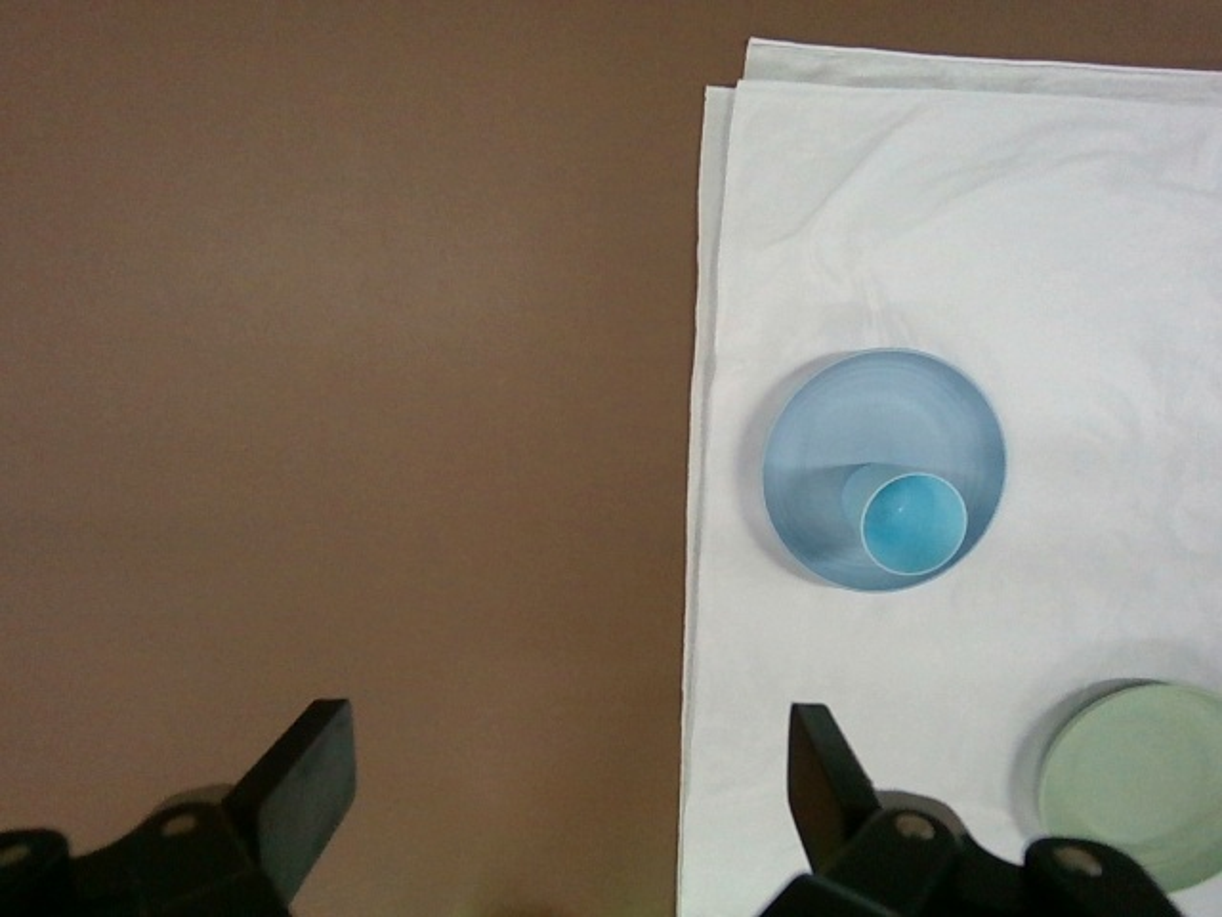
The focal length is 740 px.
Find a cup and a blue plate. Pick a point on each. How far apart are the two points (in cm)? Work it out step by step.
Cup: at (911, 522), depth ≈ 56.6 cm
Blue plate: at (841, 409), depth ≈ 59.7 cm
Difference in the image plane ≈ 9.9 cm
Depth difference = 59.7 - 56.6 = 3.1 cm
Total distance = √(difference in the image plane² + depth difference²) = √(9.9² + 3.1²) = 10.4 cm
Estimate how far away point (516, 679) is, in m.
0.64
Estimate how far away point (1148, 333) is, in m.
0.59
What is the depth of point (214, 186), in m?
0.58
